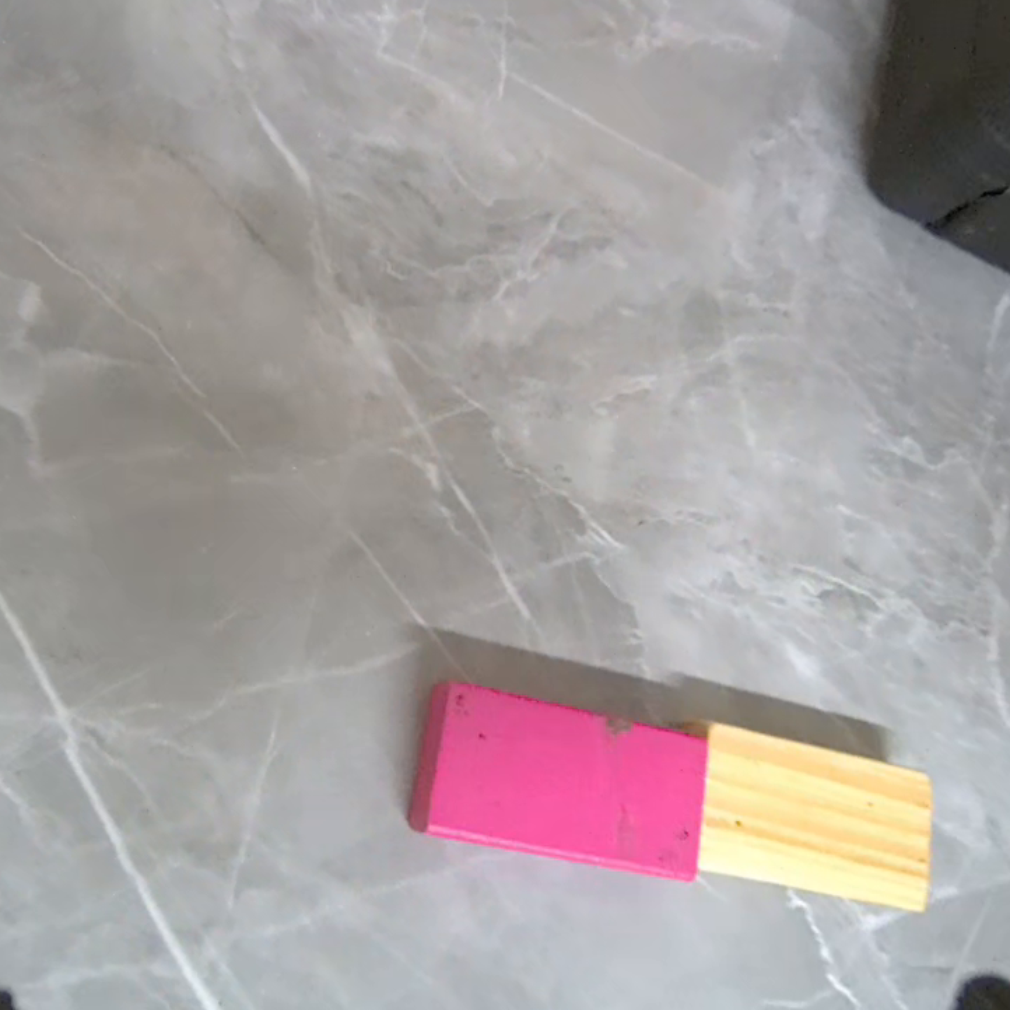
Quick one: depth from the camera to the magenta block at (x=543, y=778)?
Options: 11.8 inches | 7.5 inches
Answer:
7.5 inches
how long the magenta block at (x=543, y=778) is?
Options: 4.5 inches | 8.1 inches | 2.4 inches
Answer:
2.4 inches
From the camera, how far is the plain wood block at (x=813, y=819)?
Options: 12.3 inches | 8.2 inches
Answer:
8.2 inches
